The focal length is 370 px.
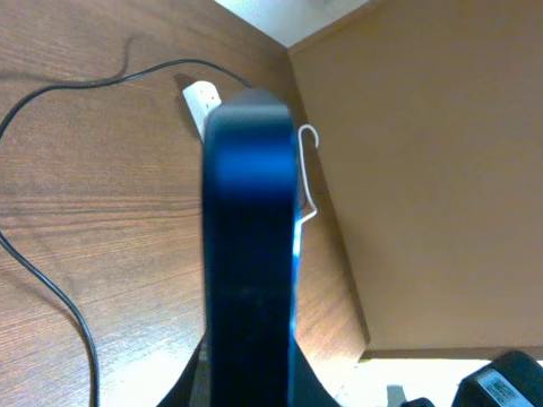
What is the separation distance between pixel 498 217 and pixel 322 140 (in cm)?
42.2

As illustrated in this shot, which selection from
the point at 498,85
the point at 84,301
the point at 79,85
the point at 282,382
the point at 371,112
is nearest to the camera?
the point at 282,382

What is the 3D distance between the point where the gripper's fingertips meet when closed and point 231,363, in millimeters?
42

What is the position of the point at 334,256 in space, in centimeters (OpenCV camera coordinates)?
(14.6, 12.3, 87.1)

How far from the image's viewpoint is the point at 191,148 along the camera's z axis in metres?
0.530

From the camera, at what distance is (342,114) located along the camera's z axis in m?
0.916

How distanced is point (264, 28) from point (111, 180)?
623mm

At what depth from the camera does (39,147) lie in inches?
13.18

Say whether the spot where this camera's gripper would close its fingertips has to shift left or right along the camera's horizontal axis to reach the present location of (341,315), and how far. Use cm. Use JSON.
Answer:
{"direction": "right", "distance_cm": 15.8}

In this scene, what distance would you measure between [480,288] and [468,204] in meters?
0.178

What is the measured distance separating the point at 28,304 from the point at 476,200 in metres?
0.790

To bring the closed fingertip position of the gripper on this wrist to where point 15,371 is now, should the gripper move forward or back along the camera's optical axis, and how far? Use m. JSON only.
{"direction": "forward", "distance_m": 0.176}

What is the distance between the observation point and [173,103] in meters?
0.522

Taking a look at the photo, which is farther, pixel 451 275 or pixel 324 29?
pixel 324 29

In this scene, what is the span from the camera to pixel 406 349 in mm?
864

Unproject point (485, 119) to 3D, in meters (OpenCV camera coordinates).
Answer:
(0.427, -0.168, 0.752)

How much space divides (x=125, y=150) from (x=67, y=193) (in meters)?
0.095

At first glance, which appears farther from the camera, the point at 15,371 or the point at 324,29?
the point at 324,29

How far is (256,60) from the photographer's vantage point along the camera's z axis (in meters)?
0.800

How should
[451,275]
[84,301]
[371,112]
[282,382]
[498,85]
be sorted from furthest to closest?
[371,112] → [451,275] → [498,85] → [84,301] → [282,382]

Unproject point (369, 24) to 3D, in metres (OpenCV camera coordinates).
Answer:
(0.227, -0.417, 0.864)

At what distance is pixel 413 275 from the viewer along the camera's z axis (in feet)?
2.799

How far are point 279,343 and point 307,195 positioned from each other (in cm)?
77.4

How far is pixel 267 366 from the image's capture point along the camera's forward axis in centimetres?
5.4

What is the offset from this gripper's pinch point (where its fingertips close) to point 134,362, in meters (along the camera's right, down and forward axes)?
(-0.132, 0.126, 0.264)

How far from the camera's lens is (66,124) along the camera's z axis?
1.200ft

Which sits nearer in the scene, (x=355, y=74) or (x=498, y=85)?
(x=498, y=85)
